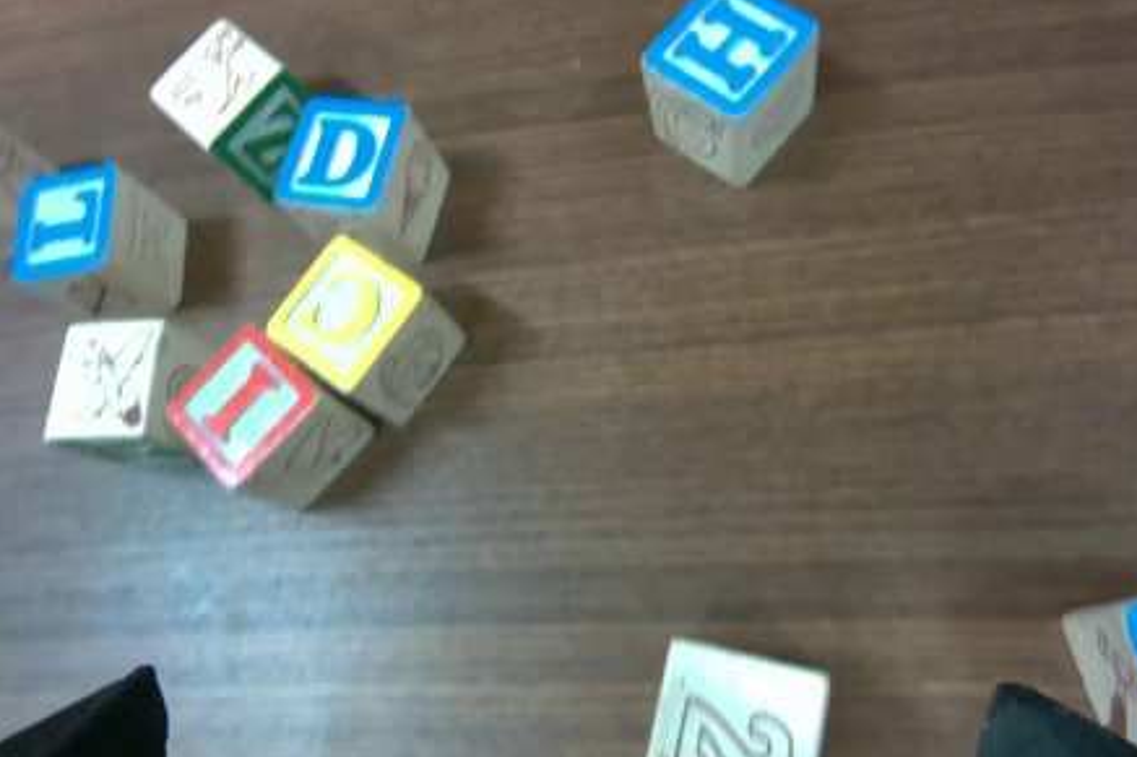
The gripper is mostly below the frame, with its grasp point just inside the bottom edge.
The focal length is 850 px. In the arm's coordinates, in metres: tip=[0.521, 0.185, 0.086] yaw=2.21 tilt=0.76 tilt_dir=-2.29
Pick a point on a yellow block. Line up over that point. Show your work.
Yellow block: pixel (339, 316)
Going straight down, the gripper lands at: (642, 710)
Gap right in the picture ~ -0.069 m
Gap up in the picture ~ 0.086 m
Picture right, in the arm's axes = (cos(yaw), sin(yaw)) = (cos(2.21), sin(2.21)) = (-0.597, 0.803)
Picture up, in the arm's axes = (-sin(yaw), cos(yaw)) = (-0.803, -0.597)
Move = gap right * picture right + gap up * picture up = -0.069 * (-0.597, 0.803) + 0.086 * (-0.803, -0.597) = (-0.028, -0.107) m
Target = tip + move = (0.521, 0.185) + (-0.028, -0.107) = (0.493, 0.078) m
Length of the move = sqrt((-0.028)**2 + (-0.107)**2) = 0.111 m
Already lined up (within 0.02 m)? 0.111 >= 0.02, so no
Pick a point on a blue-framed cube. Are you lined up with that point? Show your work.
Blue-framed cube: pixel (362, 170)
Going straight down, the gripper lands at: (642, 710)
Gap right in the picture ~ -0.066 m
Gap up in the picture ~ 0.124 m
Picture right, in the arm's axes = (cos(yaw), sin(yaw)) = (cos(2.21), sin(2.21)) = (-0.597, 0.803)
Picture up, in the arm's axes = (-sin(yaw), cos(yaw)) = (-0.803, -0.597)
Move = gap right * picture right + gap up * picture up = -0.066 * (-0.597, 0.803) + 0.124 * (-0.803, -0.597) = (-0.060, -0.127) m
Target = tip + move = (0.521, 0.185) + (-0.060, -0.127) = (0.461, 0.058) m
Length of the move = sqrt((-0.060)**2 + (-0.127)**2) = 0.140 m
Lined up (within 0.02 m)? 0.140 >= 0.02, so no
